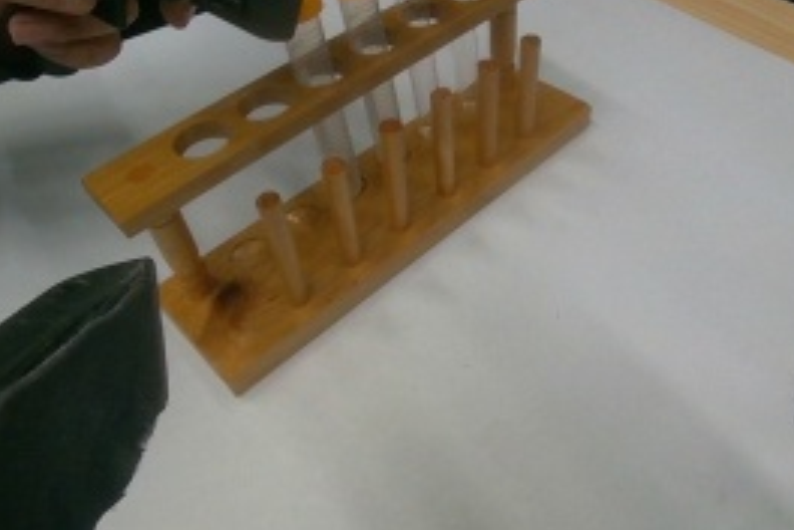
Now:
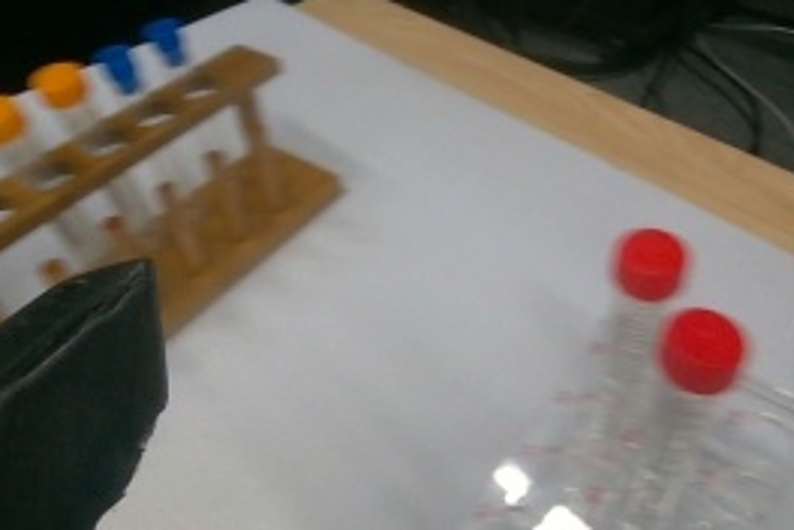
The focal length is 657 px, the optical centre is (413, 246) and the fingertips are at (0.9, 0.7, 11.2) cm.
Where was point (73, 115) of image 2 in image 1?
[354, 6]
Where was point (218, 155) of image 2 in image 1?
[473, 69]
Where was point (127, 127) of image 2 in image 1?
[397, 28]
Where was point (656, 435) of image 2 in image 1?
out of view
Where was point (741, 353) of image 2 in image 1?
out of view
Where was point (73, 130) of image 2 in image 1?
[350, 23]
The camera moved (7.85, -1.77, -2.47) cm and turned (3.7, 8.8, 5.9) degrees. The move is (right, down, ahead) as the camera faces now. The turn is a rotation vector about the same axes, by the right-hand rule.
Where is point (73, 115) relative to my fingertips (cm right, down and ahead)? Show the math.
Same point in image 1: (354, 6)
Lens distortion: small
With the camera's turn undone = (354, 6) rotated by (-3.7, -8.8, -5.9) degrees = (230, 59)
Disparity in x = 230 − 73 = 157 px
Pixels from centre = 230 − 413 = -183 px
Depth = (focal length × move right − pixels from centre × move ahead) ÷ disparity = (657 × 7.85 − (-183) × (-2.47)) ÷ 157 = (5157.45 − 452.01) ÷ 157 = 4705.44 ÷ 157 = 30.0 cm
Right of the camera ≈ -15.7 cm
Down from the camera ≈ -6.0 cm
From the fingertips = (right, down, depth) − fingertips = (-15.7, -6.0, 30.0) − (0.9, 0.7, 11.2) = (-16.6, -6.7, 18.8) cm
If I closed now, would that point be between the fingertips? no
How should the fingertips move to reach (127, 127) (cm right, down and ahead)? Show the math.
Same point in image 1: (397, 28)
Lens distortion: small
With the camera's turn undone = (397, 28) rotated by (-3.7, -8.8, -5.9) degrees = (276, 79)
Disparity in x = 276 − 127 = 149 px
Pixels from centre = 276 − 413 = -137 px
Depth = (focal length × move right − pixels from centre × move ahead) ÷ disparity = (657 × 7.85 − (-137) × (-2.47)) ÷ 149 = (5157.45 − 338.39) ÷ 149 = 4819.06 ÷ 149 = 32.3 cm
Right of the camera = (x − centre x) × depth ÷ focal length = (127 − 413) × 32.3 ÷ 657 = -14.1 cm
Down from the camera = (y − centre y) × depth ÷ focal length = (127 − 246) × 32.3 ÷ 657 = -5.9 cm
From the fingertips = (right, down, depth) − fingertips = (-14.1, -5.9, 32.3) − (0.9, 0.7, 11.2) = (-15.0, -6.6, 21.1) cm
If I closed now, would that point be between the fingertips? no
